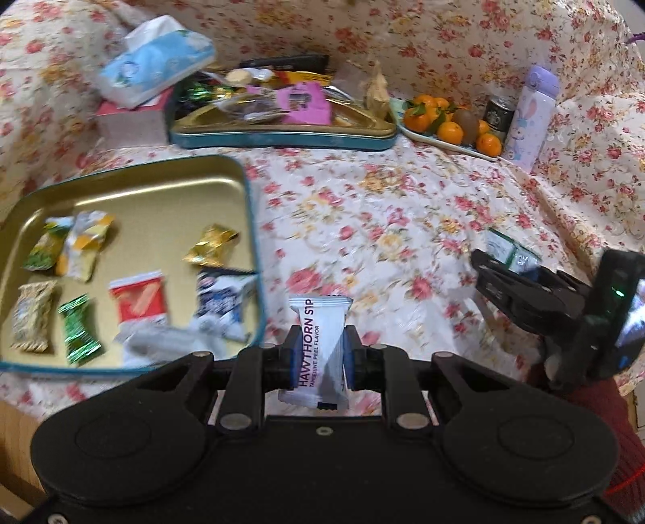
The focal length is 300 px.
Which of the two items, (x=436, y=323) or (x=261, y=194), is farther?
(x=261, y=194)

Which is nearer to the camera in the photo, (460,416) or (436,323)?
(460,416)

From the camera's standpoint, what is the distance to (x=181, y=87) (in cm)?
31.6

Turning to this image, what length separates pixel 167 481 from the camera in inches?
1.50

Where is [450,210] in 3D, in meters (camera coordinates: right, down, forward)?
(0.148, -0.061, 0.333)

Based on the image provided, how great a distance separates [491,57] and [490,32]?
0.051m

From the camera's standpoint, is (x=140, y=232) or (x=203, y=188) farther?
(x=203, y=188)

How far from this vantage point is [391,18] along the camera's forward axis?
0.326 m

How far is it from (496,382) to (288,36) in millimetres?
502

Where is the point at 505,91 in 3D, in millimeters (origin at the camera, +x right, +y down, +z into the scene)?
(322, -306, 403)

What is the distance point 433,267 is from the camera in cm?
28.3

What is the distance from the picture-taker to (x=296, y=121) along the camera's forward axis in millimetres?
337

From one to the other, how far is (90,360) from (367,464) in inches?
9.52

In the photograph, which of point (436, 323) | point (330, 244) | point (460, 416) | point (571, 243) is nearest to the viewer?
point (460, 416)

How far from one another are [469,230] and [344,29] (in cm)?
34.6

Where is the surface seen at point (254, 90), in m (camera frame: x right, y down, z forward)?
(-0.093, -0.225, 0.341)

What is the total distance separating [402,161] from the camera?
0.371 meters

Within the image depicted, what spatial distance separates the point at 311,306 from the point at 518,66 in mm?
521

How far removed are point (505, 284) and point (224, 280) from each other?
8.41 inches

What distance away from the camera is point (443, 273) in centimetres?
28.1

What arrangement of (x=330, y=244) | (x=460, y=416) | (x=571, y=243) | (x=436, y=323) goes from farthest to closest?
(x=571, y=243)
(x=330, y=244)
(x=436, y=323)
(x=460, y=416)

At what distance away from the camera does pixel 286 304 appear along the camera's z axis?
0.789ft

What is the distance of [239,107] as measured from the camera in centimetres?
30.5
